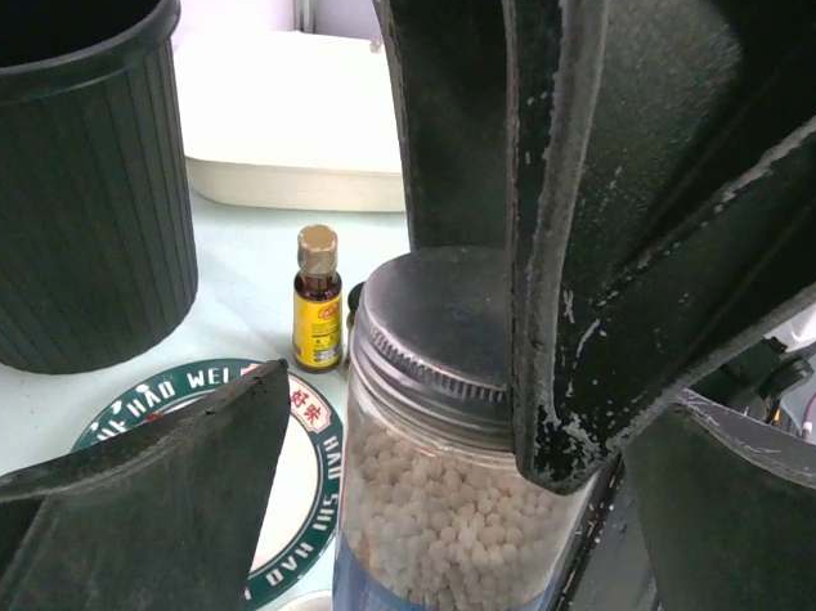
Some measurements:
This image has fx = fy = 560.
Q1. If the photo were rotated 90 degrees clockwise, which would be further right: the yellow-label bottle @ column 317, row 283 or the dark-lidded jar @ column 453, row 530?
A1. the yellow-label bottle

Q2. Suppose the yellow-label bottle @ column 317, row 283 and the dark-lidded jar traded spots. Would the yellow-label bottle @ column 317, row 283 then be farther from the camera than the dark-lidded jar?
A2. no

Q3. If a robot told to pick up whichever of the dark-lidded jar or the yellow-label bottle @ column 317, row 283 is on the left grabbed the wrong one, which did it grab?
A3. the dark-lidded jar

Q4. When shrinking the frame from the right edge only, which survives the crop longest, the yellow-label bottle @ column 317, row 283 or the dark-lidded jar?
A4. the yellow-label bottle

Q5. Considering only the dark-lidded jar and the yellow-label bottle @ column 317, row 283, is the dark-lidded jar in the foreground or the background?
A5. the foreground

